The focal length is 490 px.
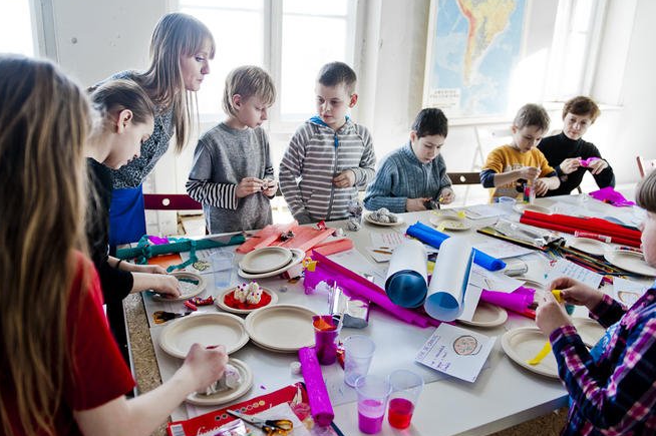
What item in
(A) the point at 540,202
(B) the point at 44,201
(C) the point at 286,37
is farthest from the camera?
(C) the point at 286,37

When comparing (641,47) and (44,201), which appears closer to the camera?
(44,201)

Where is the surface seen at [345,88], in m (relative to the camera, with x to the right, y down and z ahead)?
(0.08, -0.57, 2.15)

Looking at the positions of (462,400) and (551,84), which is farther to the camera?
(551,84)

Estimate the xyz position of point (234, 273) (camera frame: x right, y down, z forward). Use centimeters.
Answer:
(-29, 17, 154)

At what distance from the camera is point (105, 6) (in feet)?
9.76

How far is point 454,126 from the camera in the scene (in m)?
4.44

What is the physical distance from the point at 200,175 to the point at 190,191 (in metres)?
0.08

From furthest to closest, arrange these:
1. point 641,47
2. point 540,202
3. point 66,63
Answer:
1. point 641,47
2. point 66,63
3. point 540,202

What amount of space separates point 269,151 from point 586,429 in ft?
5.25

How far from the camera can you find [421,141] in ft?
7.66

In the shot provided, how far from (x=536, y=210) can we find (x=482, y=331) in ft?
4.06

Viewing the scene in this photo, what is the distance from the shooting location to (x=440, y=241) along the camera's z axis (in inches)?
70.9

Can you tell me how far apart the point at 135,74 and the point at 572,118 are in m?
2.41

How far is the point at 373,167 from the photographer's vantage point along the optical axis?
2360 millimetres

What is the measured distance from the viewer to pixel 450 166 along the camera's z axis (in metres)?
4.67

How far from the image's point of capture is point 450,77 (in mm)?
4221

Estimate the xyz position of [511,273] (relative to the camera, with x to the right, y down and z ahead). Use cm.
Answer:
(59, 18, 161)

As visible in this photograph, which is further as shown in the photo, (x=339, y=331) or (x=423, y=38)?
(x=423, y=38)

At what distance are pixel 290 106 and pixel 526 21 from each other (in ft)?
7.42

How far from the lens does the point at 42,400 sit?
0.68 metres

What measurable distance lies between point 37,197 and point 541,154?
2.81 metres

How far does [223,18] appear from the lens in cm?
370
